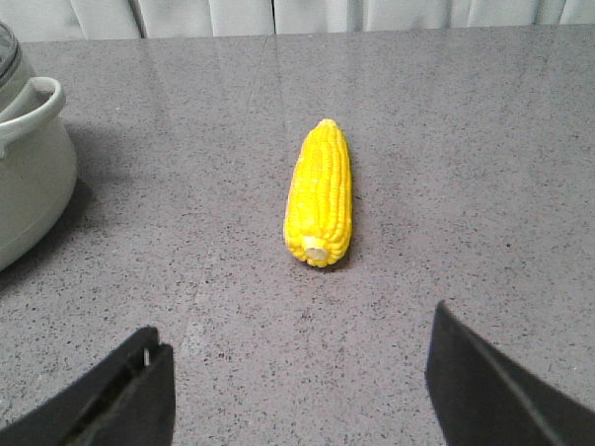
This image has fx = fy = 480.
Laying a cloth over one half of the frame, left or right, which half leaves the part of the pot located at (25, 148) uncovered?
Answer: right
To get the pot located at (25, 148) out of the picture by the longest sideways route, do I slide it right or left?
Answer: right
